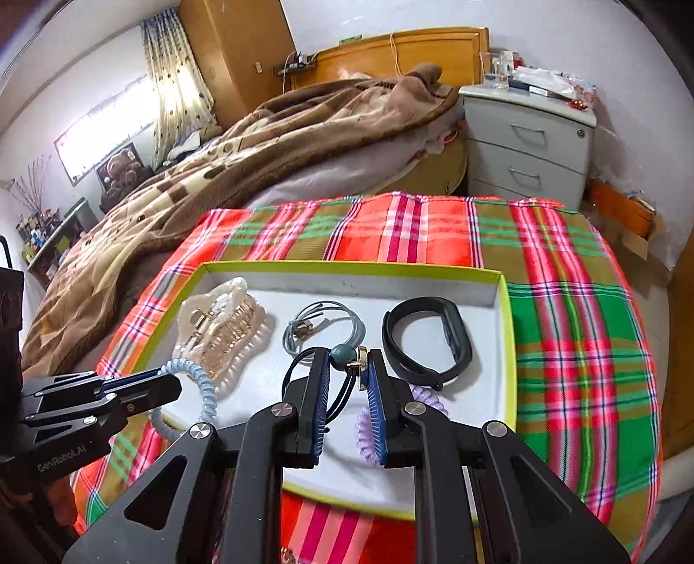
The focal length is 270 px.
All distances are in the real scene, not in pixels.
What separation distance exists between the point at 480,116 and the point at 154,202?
1.06m

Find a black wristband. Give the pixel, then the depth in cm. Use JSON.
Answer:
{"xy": [427, 339], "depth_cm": 17.7}

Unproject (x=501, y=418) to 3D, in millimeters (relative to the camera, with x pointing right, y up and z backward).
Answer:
(84, -68, -114)

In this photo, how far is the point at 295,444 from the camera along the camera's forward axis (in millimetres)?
67

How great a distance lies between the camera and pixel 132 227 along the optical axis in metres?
0.63

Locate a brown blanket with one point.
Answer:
(260, 143)

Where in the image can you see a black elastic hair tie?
(299, 369)

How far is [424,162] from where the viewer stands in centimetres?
65.4

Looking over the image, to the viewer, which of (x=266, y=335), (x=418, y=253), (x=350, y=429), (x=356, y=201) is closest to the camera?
(x=350, y=429)

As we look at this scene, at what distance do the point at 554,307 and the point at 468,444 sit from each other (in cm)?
16.3

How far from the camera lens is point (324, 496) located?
0.10 m

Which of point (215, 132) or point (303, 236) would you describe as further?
point (215, 132)

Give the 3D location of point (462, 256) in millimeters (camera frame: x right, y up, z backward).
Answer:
(101, 30, -214)

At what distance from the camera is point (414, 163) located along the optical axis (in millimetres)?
633

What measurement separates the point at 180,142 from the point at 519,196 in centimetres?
258.1

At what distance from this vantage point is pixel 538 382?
134 millimetres

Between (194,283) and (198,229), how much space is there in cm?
18.7

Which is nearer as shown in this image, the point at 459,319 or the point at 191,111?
the point at 459,319

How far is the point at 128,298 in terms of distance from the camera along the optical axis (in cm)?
39.9

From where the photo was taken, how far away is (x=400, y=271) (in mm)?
189
